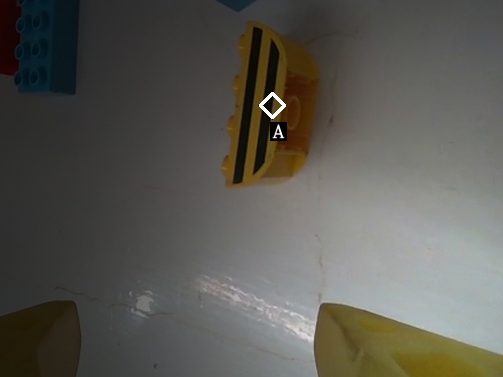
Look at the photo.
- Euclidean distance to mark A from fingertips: 9.1 cm.
